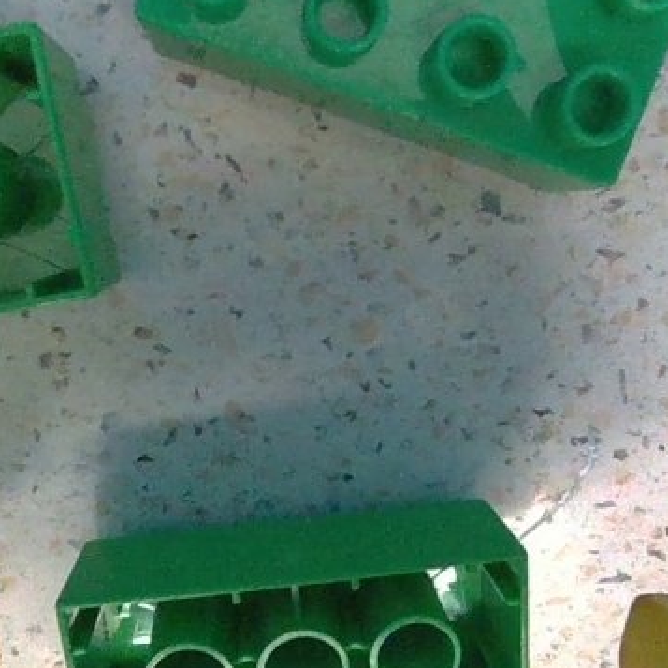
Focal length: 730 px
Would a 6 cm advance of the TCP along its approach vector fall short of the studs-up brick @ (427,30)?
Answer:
no
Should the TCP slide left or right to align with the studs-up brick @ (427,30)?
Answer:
right
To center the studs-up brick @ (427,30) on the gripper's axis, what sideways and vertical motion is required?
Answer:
right: 1.4 cm, up: 6.9 cm
